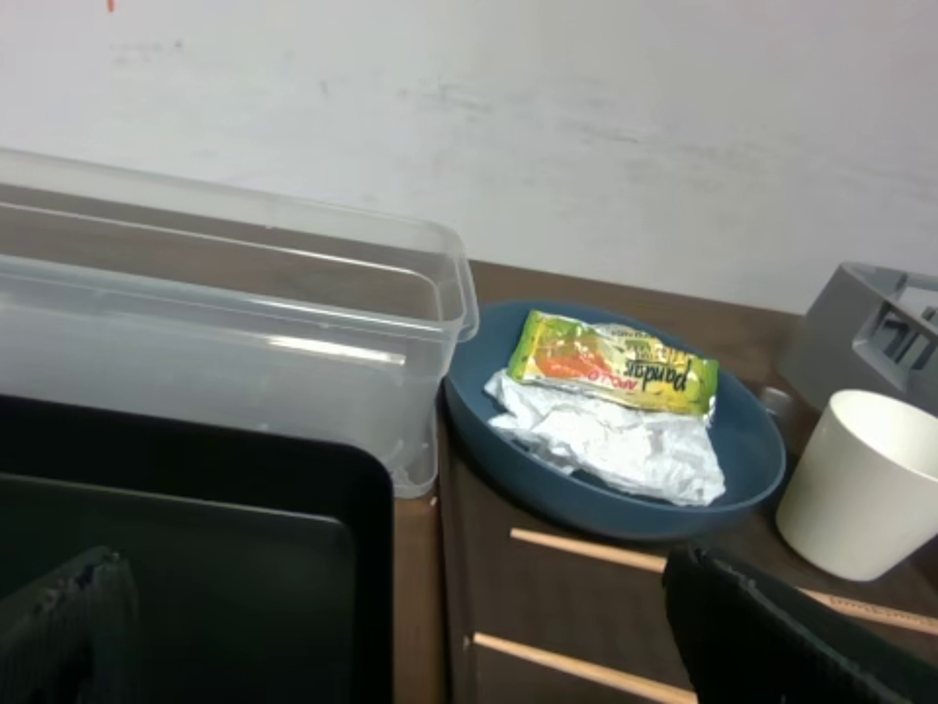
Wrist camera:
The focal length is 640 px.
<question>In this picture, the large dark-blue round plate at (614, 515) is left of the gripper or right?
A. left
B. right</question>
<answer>B.</answer>
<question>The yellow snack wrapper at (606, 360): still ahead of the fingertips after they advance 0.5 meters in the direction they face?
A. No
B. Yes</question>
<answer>A.</answer>
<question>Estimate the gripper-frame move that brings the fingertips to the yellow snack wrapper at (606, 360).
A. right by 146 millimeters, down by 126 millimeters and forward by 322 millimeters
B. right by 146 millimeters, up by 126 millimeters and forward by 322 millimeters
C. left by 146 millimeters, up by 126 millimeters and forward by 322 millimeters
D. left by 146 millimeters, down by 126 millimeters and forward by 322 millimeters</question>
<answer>A.</answer>
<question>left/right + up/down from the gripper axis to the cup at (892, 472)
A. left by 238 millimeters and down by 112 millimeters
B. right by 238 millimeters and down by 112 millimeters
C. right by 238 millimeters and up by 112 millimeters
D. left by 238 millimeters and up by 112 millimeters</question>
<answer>B.</answer>
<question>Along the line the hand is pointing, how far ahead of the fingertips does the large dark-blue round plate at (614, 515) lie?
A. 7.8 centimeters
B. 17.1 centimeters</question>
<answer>B.</answer>
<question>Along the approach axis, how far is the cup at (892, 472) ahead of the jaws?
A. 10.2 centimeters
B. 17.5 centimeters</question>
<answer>B.</answer>
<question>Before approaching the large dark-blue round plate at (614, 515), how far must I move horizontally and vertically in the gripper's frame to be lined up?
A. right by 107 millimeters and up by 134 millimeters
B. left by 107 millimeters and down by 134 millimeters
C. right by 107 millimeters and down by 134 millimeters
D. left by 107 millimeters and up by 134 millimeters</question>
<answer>C.</answer>
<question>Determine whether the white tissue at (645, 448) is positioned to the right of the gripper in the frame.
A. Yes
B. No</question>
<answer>A.</answer>
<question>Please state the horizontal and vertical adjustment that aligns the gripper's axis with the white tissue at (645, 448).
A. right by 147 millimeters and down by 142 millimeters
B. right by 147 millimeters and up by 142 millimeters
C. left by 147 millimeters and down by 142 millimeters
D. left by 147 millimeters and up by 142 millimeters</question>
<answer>A.</answer>
